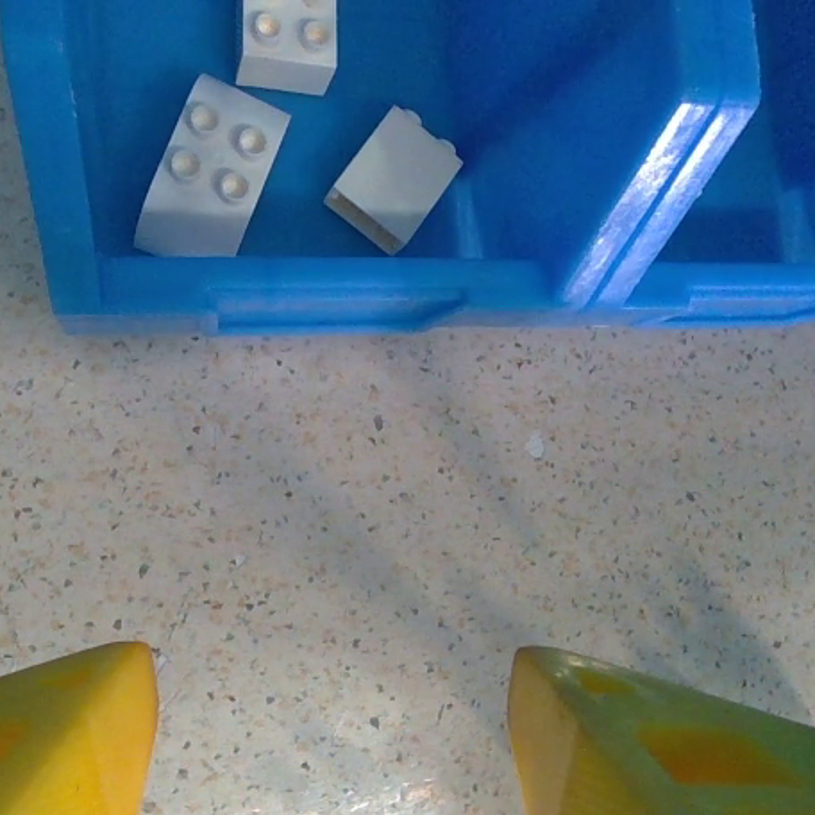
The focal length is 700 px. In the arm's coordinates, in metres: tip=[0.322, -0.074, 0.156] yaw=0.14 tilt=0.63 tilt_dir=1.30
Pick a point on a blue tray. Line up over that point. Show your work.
Blue tray: at (286, 295)
Going straight down, the gripper lands at: (213, 570)
Error right in the picture ≈ 0.012 m
Error up in the picture ≈ 0.078 m
Picture right, in the arm's axes = (cos(yaw), sin(yaw)) = (cos(0.14), sin(0.14)) = (0.990, 0.140)
Picture up, in the arm's axes = (-sin(yaw), cos(yaw)) = (-0.140, 0.990)
Move = error right × picture right + error up × picture up = 0.012 × (0.990, 0.140) + 0.078 × (-0.140, 0.990) = (0.001, 0.079) m
Goal = tip + move = (0.322, -0.074) + (0.001, 0.079) = (0.323, 0.005) m
Length of the move = √(0.001² + 0.079²) = 0.079 m
Lined up before moving (within 0.02 m)? 0.079 ≥ 0.02, so no
